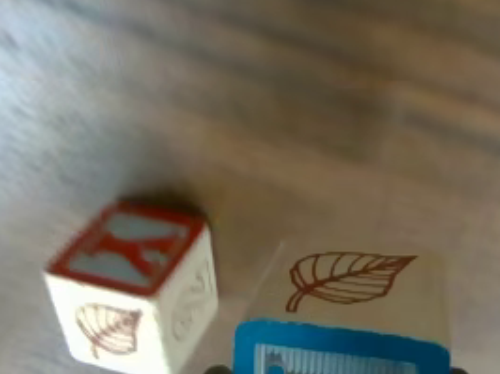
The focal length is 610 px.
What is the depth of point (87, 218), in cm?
17.3
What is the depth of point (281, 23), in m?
0.125
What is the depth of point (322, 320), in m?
0.086
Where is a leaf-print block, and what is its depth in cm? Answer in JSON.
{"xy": [134, 269], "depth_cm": 14.1}
